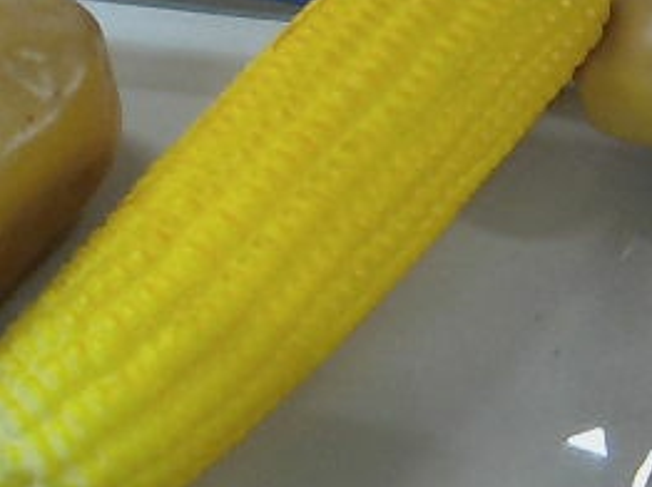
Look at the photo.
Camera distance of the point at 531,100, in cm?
roughly 22.0 cm
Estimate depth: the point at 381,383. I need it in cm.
roughly 23.2 cm
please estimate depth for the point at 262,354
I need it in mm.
roughly 190 mm
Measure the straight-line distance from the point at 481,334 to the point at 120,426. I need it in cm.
roughly 8.9 cm
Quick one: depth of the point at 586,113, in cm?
roughly 26.6 cm
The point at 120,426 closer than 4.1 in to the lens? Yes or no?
no
